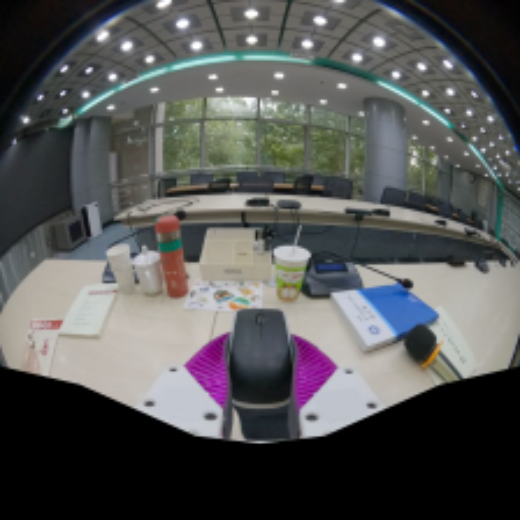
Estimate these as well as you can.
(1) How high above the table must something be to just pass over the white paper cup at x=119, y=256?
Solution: about 14.2 centimeters
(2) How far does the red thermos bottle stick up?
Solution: about 21.8 centimeters
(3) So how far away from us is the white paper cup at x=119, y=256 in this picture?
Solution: about 47.5 centimeters
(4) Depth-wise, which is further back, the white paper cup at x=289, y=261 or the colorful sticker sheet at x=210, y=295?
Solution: the colorful sticker sheet
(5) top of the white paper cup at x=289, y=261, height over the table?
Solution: about 13.8 centimeters
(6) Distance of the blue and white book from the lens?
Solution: about 43.5 centimeters
